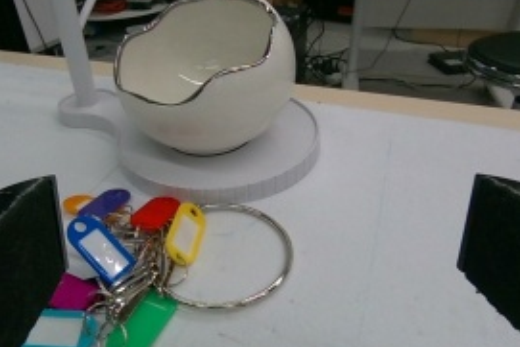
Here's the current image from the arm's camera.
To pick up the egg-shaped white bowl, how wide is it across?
12.4 centimetres
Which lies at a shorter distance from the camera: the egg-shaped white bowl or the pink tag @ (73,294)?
The pink tag
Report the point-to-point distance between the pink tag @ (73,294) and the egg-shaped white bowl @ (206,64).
21.7 centimetres
